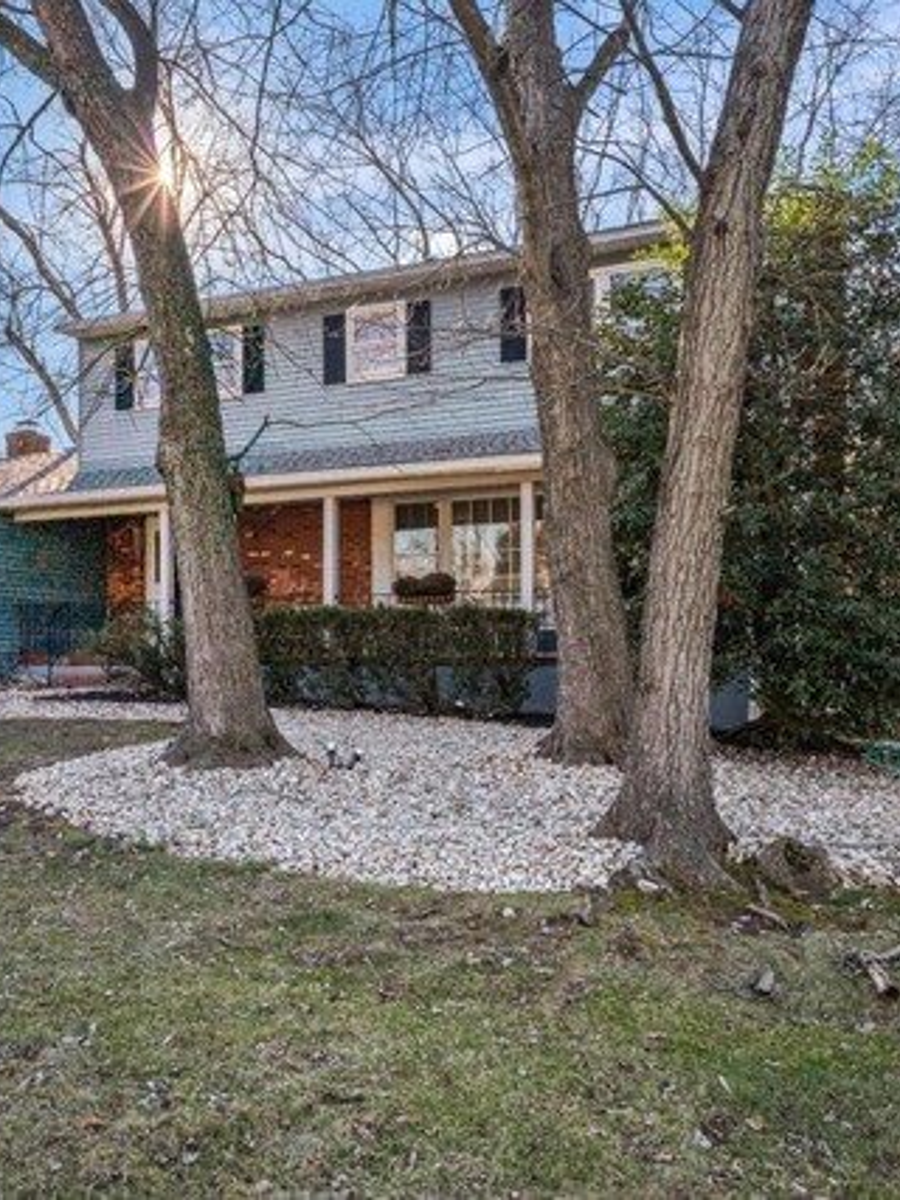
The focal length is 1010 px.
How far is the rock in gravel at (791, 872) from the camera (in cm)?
465.6
